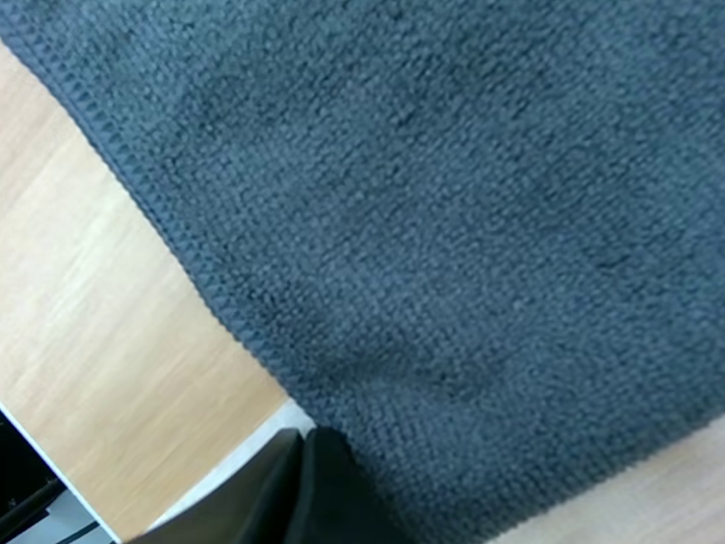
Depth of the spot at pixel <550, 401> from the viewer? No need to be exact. 10 centimetres
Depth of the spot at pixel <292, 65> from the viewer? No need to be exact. 10 centimetres
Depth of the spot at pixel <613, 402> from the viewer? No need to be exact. 9 centimetres
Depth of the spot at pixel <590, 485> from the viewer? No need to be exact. 10 centimetres
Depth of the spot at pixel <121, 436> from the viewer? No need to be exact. 13 centimetres
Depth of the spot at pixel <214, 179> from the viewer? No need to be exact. 11 centimetres
